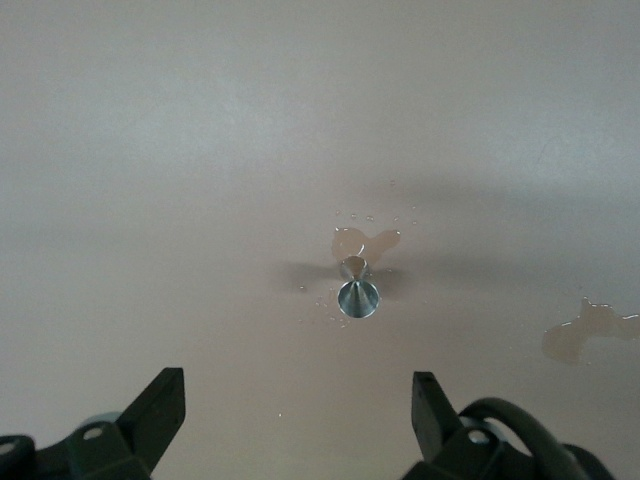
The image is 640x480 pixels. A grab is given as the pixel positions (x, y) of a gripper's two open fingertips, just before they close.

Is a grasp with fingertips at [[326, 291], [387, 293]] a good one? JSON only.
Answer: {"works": true}

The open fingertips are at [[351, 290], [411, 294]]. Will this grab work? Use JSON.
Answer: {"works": false, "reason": "finger_hits_object"}

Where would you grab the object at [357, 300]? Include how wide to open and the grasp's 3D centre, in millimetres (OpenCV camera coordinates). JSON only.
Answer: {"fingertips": [[329, 295], [384, 288]], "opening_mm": 68, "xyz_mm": [42, 59, 481]}

